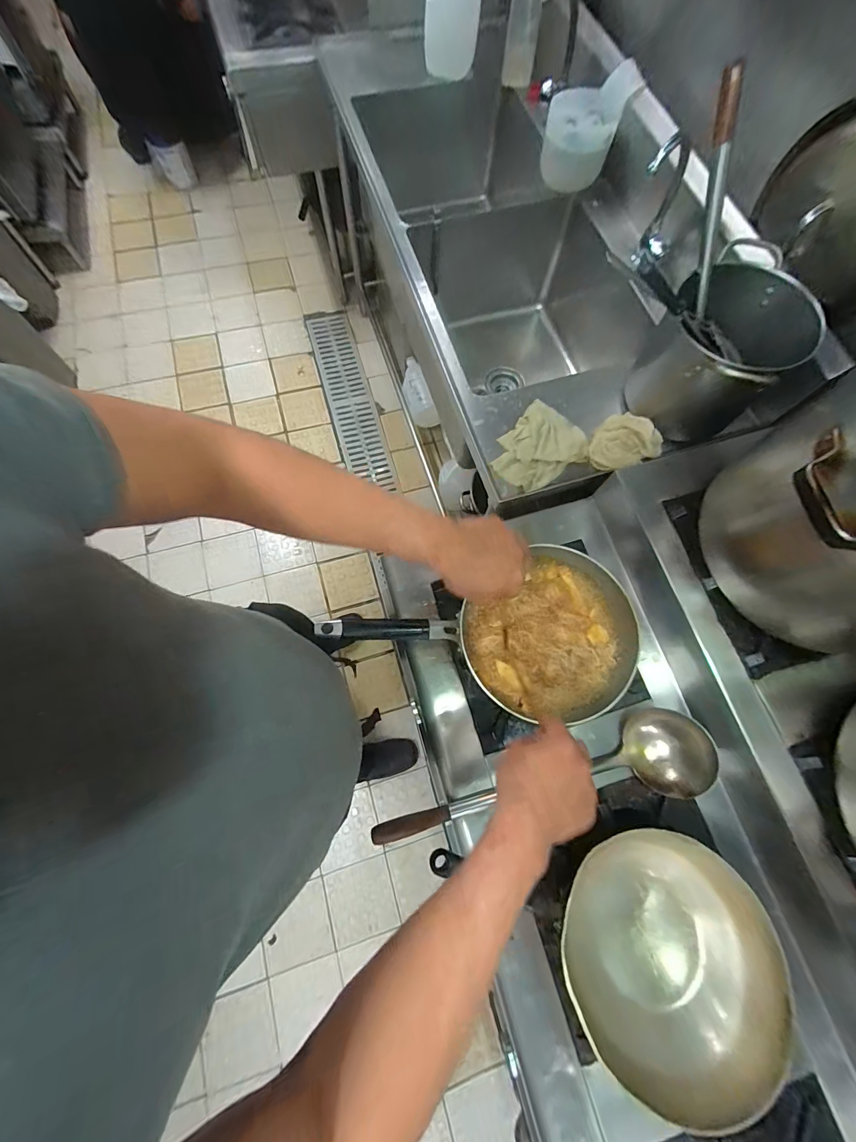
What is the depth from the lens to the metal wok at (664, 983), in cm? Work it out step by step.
Edges: (678, 833), (678, 1128)
Physical span across the view ≈ 40.8 cm
Span in pixels = 1128 − 833 = 295 px
Focal length ≈ 400 px
Depth = focal length × physical span / span in pixels = 400 × 40.8 / 295 = 55.3 cm
